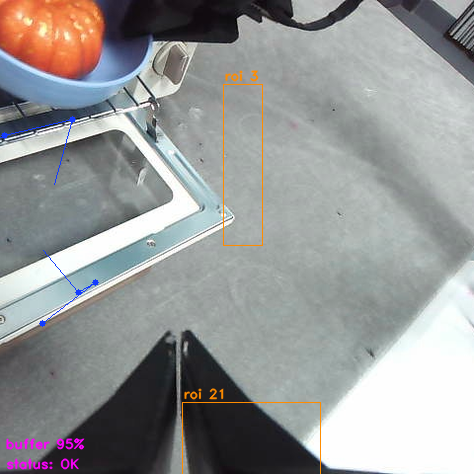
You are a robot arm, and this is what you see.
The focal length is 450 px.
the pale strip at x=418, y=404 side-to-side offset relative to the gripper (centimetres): right: 21
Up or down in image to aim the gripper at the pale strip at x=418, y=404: down
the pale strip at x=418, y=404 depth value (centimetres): 40
